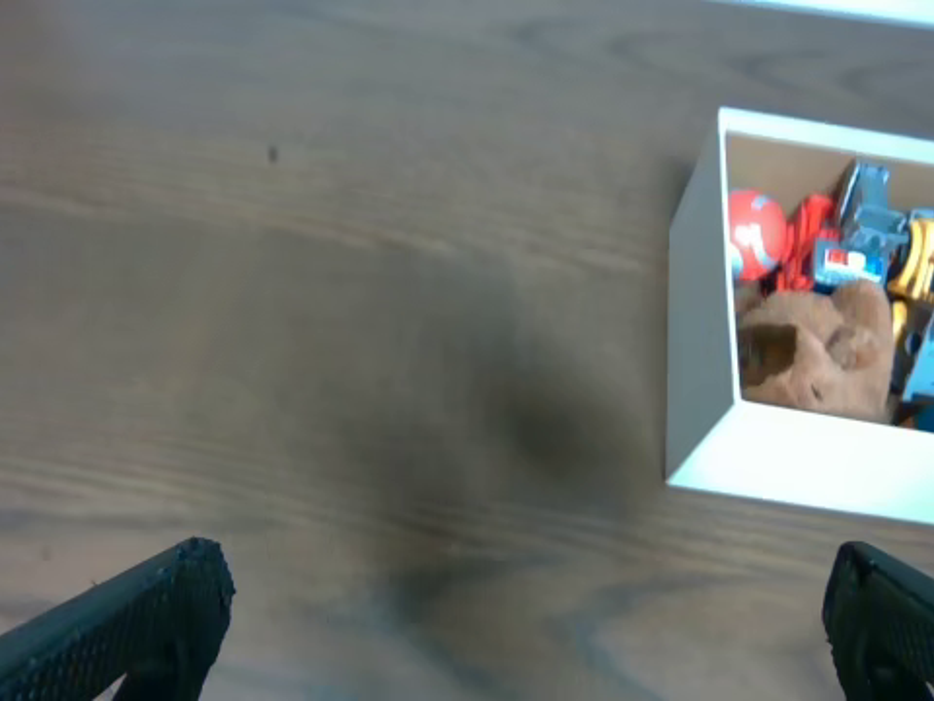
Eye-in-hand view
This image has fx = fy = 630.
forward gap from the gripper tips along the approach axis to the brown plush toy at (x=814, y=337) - 0.18 m
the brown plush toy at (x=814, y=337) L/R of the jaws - right
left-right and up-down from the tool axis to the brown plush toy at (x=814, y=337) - right: 0.13 m, down: 0.05 m
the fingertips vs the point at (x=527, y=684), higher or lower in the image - higher
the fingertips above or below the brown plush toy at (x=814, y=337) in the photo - below
